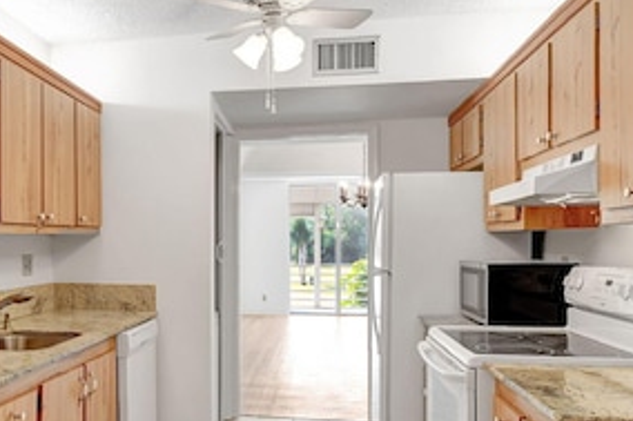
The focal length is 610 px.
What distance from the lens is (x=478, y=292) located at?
11.1 ft

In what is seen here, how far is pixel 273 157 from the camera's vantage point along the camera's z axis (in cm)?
905

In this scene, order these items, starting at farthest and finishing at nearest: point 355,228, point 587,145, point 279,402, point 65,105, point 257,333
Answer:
point 355,228
point 257,333
point 279,402
point 65,105
point 587,145

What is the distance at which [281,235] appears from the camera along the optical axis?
401 inches

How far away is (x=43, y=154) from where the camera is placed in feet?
9.14

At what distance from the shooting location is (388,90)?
150 inches

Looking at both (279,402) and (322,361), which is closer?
(279,402)

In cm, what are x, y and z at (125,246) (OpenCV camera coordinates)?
(-120, 22, 360)

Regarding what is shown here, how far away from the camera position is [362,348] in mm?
7521

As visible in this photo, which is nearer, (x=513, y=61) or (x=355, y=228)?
(x=513, y=61)

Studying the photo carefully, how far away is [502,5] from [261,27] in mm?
1491

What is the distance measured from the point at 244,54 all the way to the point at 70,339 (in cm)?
156

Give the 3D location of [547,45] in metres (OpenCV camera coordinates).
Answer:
(0.91, -0.69, 2.81)

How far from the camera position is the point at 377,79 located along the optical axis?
3686 mm

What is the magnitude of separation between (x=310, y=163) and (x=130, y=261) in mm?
5616

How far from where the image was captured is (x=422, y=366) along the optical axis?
12.3 feet

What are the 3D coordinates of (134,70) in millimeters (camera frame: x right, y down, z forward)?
(-1162, -886, 3682)

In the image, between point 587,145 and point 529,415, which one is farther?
point 587,145

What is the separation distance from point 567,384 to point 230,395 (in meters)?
2.99

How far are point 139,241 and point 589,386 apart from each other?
2500mm

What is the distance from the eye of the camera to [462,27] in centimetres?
372

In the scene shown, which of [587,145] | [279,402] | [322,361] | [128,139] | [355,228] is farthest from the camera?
[355,228]

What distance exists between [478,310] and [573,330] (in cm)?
50
